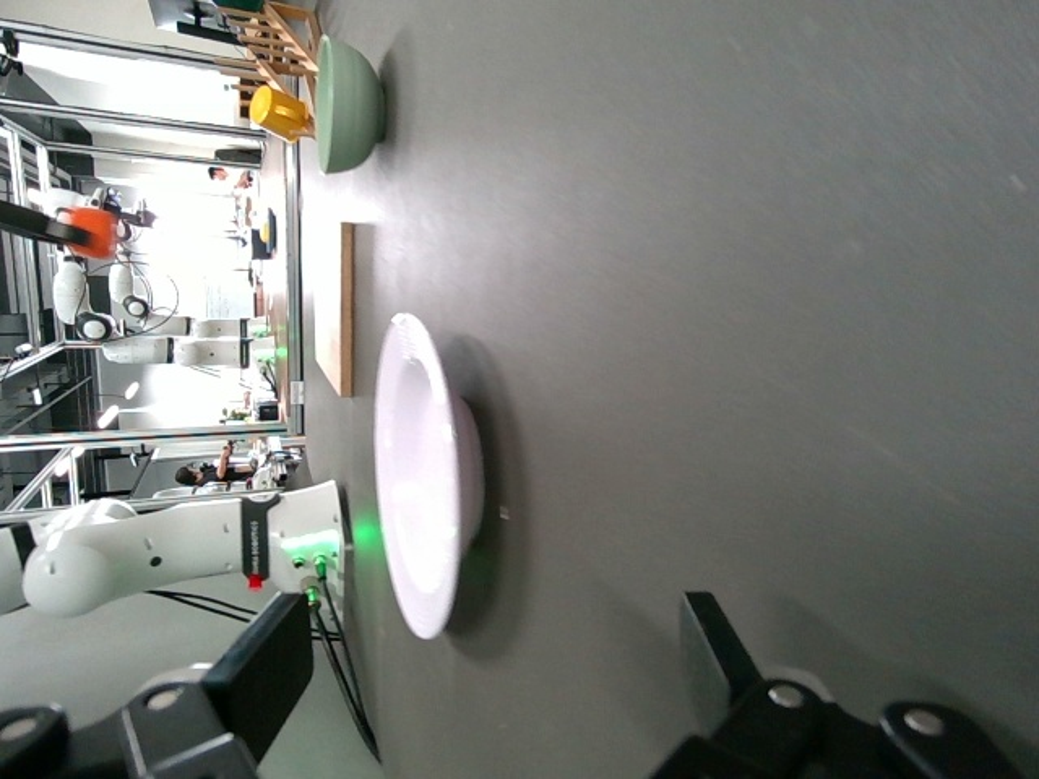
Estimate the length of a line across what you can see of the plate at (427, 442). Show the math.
Real span ≈ 19.2 cm
Opposite edges: (416, 317), (442, 631)
Span in pixels = √((442 − 416)² + (631 − 317)²) = 315 px
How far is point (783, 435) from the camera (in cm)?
17.6
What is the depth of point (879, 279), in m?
0.148
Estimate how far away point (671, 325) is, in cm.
22.1
